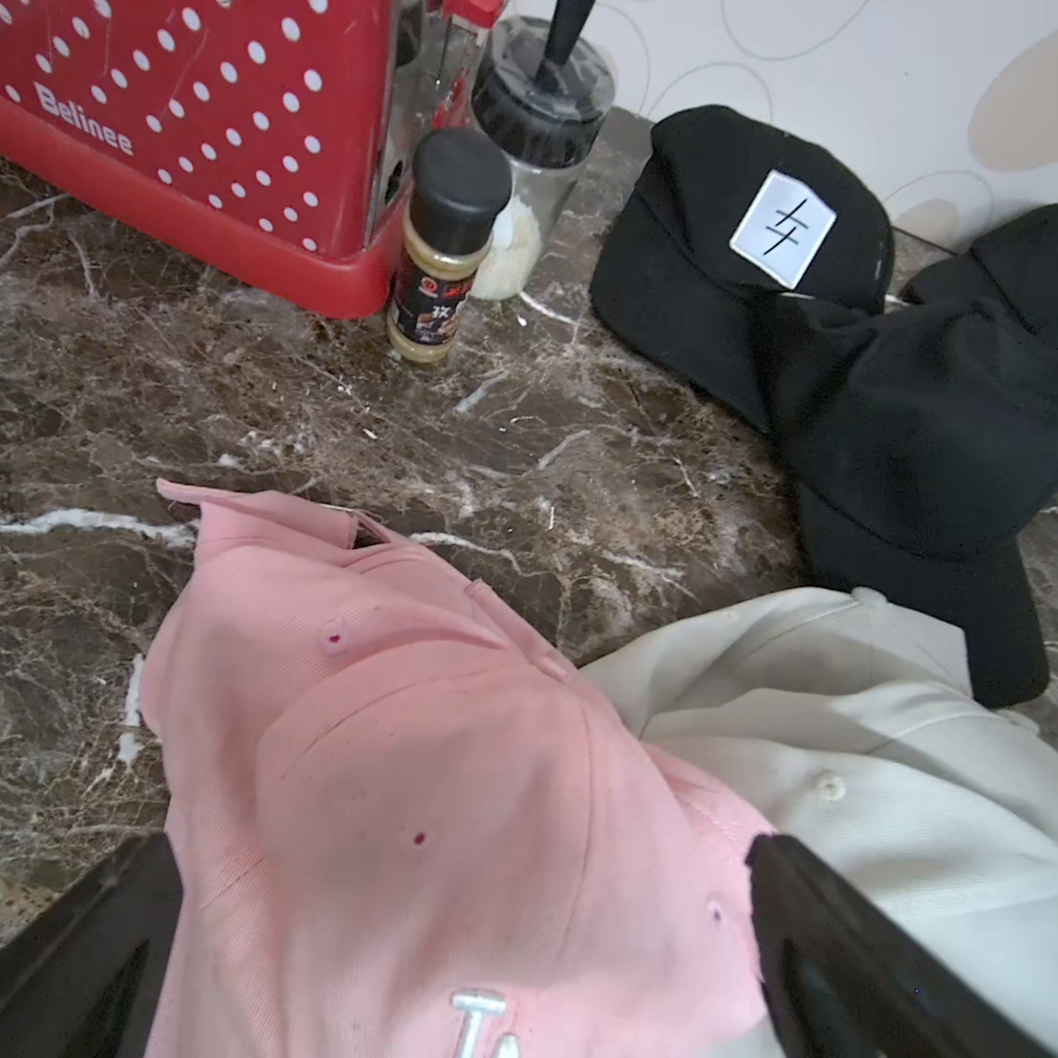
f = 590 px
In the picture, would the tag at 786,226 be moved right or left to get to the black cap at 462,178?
left

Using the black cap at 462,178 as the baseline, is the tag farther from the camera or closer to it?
farther

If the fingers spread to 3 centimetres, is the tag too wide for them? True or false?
true

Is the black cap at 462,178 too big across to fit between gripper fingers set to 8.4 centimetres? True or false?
false

